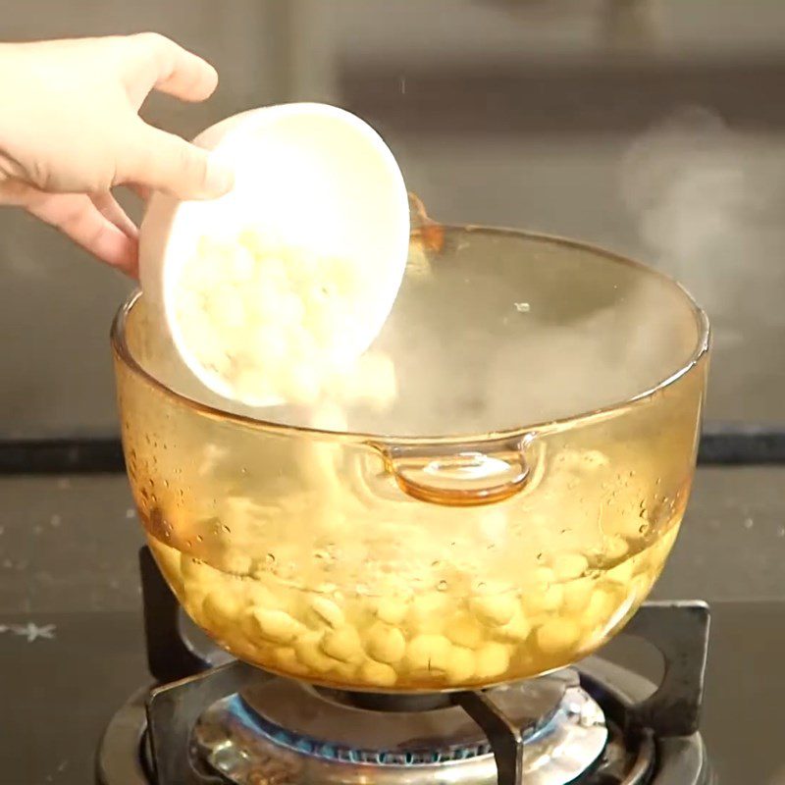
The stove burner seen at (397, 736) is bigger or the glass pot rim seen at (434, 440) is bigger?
the glass pot rim

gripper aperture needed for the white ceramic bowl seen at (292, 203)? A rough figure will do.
around 4 inches

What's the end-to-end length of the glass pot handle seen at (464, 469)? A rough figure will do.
around 2 inches

